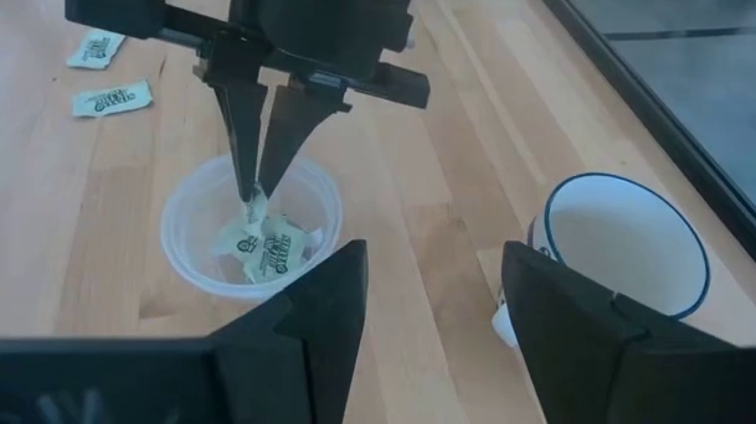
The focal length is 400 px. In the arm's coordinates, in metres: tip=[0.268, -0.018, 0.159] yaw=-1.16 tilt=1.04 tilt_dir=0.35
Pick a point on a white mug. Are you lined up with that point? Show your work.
White mug: at (608, 229)
Going straight down, the gripper lands at: (382, 407)
Error right in the picture ≈ 0.127 m
Error up in the picture ≈ 0.083 m
Picture right, in the arm's axes = (cos(yaw), sin(yaw)) = (cos(-1.16), sin(-1.16)) = (0.399, -0.917)
Picture up, in the arm's axes = (-sin(yaw), cos(yaw)) = (0.917, 0.399)
Move = error right · picture right + error up · picture up = 0.127 · (0.399, -0.917) + 0.083 · (0.917, 0.399) = (0.127, -0.083) m
Goal = tip + move = (0.268, -0.018) + (0.127, -0.083) = (0.395, -0.101) m
Length of the move = √(0.127² + (-0.083)²) = 0.152 m
Lined up (within 0.02 m)? 0.152 ≥ 0.02, so no
